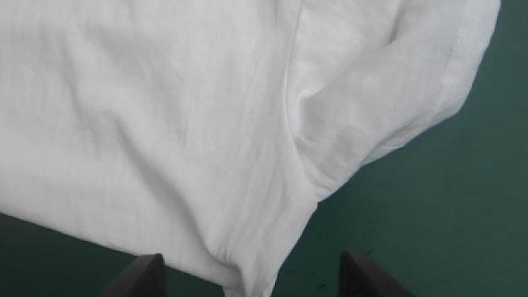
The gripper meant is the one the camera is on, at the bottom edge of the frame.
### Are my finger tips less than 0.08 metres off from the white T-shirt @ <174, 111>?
no

